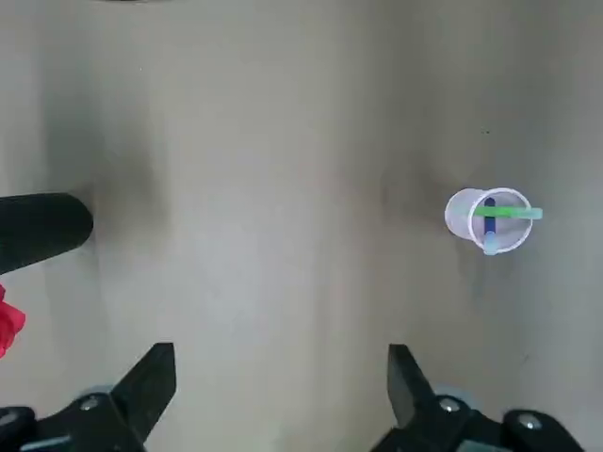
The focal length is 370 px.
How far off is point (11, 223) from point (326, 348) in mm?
479

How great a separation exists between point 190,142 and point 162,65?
0.12m

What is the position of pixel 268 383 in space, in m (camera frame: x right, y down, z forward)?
(-0.061, 0.267, 0.638)

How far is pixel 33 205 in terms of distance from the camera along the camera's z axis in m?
0.47

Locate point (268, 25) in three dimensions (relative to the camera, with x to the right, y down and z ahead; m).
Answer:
(-0.053, -0.312, 0.551)

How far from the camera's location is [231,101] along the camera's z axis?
1.862 ft

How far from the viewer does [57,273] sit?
60.8 centimetres

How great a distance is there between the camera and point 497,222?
542 millimetres

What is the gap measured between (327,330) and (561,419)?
45.7 centimetres

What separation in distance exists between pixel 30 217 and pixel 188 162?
22.5cm

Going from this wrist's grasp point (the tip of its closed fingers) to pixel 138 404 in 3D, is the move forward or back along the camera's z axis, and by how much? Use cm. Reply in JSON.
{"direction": "back", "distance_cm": 4.5}

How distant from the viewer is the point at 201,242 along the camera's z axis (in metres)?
0.60

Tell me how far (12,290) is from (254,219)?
1.407 ft

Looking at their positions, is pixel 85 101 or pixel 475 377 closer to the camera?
pixel 85 101

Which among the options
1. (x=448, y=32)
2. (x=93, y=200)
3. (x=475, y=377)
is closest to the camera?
(x=448, y=32)

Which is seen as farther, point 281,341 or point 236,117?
point 281,341

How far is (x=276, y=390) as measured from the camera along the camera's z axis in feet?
2.10

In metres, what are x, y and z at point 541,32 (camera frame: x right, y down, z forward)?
(0.364, -0.304, 0.554)

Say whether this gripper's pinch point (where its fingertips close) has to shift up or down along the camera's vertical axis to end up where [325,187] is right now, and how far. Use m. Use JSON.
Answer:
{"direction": "up", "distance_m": 0.120}

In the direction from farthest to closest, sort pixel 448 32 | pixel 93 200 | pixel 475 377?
pixel 475 377 → pixel 93 200 → pixel 448 32

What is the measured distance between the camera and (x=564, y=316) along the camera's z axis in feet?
2.05

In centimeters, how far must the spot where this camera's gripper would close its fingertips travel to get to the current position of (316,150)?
46.1

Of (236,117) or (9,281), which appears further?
(9,281)

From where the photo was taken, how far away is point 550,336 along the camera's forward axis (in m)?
0.63

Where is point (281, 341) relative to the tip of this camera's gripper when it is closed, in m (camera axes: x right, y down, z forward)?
(-0.029, 0.138, 0.471)

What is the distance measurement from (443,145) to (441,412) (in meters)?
0.55

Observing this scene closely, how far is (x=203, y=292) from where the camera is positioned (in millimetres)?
614
